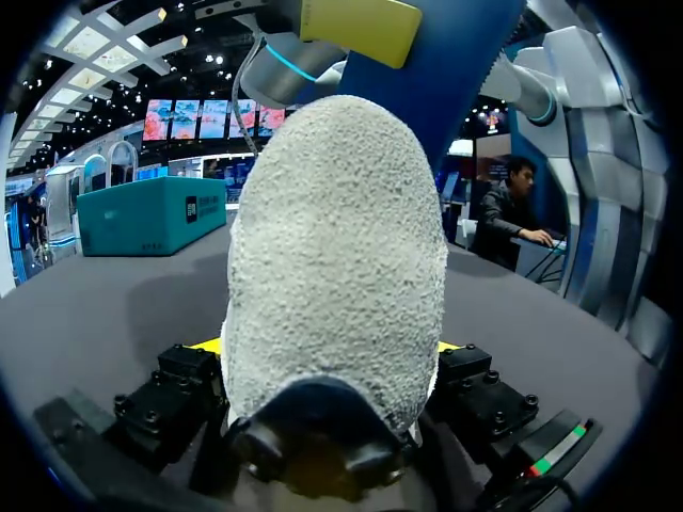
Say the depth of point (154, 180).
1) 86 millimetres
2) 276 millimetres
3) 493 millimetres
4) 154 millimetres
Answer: 2
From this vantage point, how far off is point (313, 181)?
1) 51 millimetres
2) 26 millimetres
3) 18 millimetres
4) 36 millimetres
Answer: 1
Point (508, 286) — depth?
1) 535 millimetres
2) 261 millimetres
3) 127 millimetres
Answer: 2
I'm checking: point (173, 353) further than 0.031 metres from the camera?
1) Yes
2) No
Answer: 1
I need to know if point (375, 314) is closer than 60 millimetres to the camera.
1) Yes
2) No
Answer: 1
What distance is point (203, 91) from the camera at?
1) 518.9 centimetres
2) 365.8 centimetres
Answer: 2
